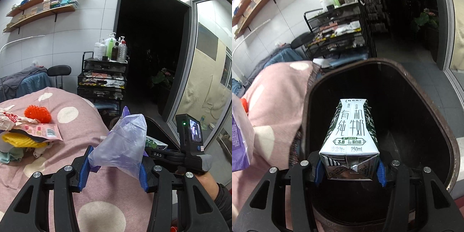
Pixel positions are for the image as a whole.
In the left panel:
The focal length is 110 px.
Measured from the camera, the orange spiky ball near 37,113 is 9.1 in away.
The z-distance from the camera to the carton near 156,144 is 10.6 in.
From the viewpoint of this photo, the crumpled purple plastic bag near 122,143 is 3.6 in away.
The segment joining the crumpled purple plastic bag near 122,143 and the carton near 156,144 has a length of 8.2 in.
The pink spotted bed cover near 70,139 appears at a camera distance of 8.8 in.
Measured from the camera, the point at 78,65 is 46.6 in away.
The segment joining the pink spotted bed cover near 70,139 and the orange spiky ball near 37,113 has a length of 4.7 in.
